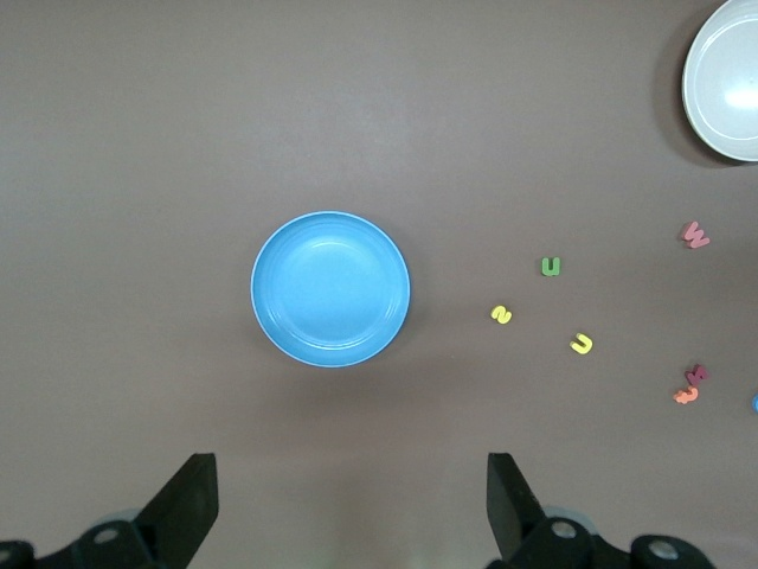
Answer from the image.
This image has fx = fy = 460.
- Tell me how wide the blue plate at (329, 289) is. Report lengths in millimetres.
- Looks like 200 millimetres.
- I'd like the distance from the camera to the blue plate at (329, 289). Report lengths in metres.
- Its depth is about 0.592 metres.
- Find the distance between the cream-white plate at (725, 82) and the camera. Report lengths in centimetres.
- Maybe 55.8 centimetres.
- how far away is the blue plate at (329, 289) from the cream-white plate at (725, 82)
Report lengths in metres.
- I get 0.551 metres.
